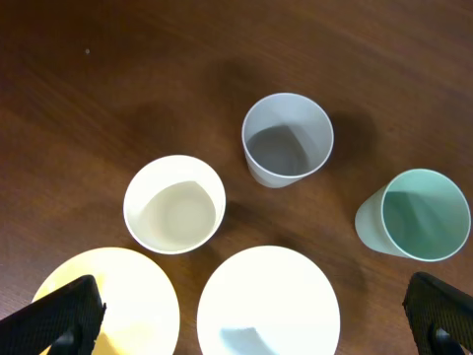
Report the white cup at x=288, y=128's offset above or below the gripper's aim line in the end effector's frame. It's 1.0 in down in the gripper's frame.
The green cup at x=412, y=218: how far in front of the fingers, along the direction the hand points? 8.2 in more.
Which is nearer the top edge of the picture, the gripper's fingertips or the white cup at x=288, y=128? The white cup at x=288, y=128 is nearer the top of the picture than the gripper's fingertips.
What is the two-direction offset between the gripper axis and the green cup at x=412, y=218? Move the gripper 6.3 in to the right and 4.3 in down.
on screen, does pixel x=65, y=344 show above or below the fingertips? In the camera image, pixel x=65, y=344 is below the fingertips.
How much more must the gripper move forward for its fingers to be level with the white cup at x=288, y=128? Around 9.7 in forward.
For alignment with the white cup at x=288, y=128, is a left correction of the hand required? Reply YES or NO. NO
